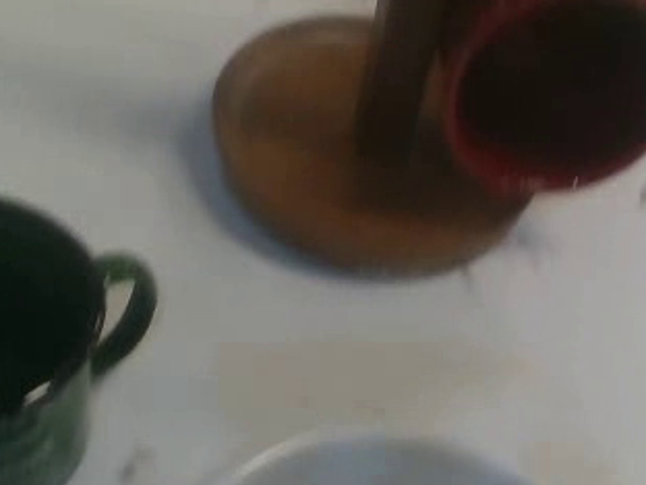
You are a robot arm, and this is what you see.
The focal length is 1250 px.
Does the point at (x=402, y=444) or the point at (x=201, y=357) sit farther from the camera?

point at (x=201, y=357)

Please tell me the depth of the point at (x=477, y=326) as seen from the camera. [m] Roughly is fine. Leave out the unit.

0.51

How far back is the point at (x=7, y=65) relative to the point at (x=150, y=338), as seen by the camera in m? Roughly is fine. Leave out the unit.

0.09

what is distance between the point at (x=477, y=326) and the point at (x=324, y=390)
[m] Roughly is fine. Leave out the unit.

0.07

Where along the depth axis is the point at (x=324, y=390), counting from the camera in m? Roughly is fine. Leave out the unit.

0.48

Find the distance between the point at (x=400, y=187) and the camera. [m] Roughly is fine. Leave out the unit.

0.54

